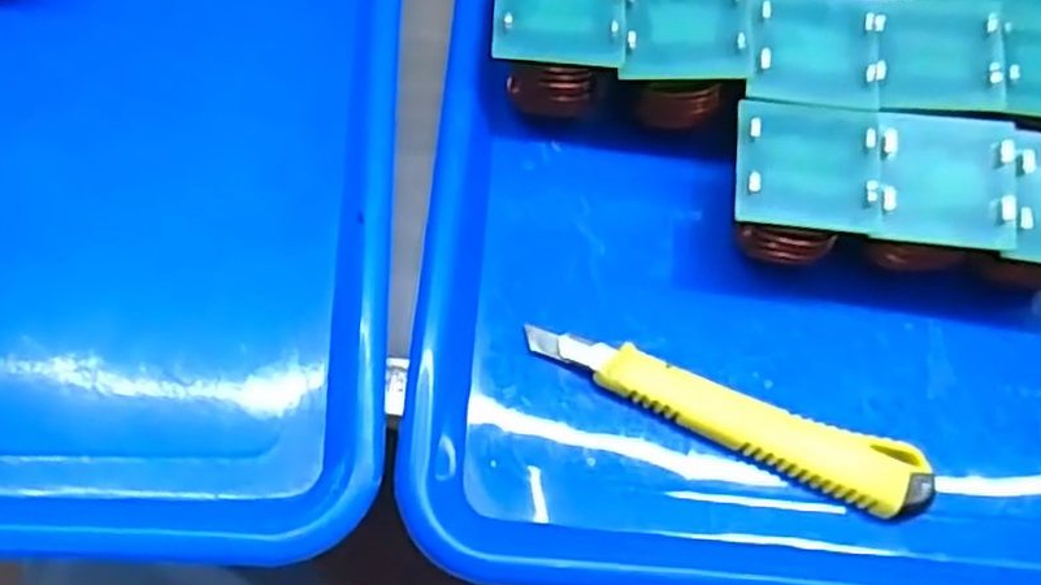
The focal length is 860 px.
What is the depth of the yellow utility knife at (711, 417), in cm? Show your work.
Opposite edges: (529, 350), (934, 494)
True span parallel to the image plane ≈ 14.3 cm
Span in pixels = √((934 − 529)² + (494 − 350)²) = 430 px
Depth = focal length × true span / span in pixels = 860 × 14.3 / 430 = 28.6 cm
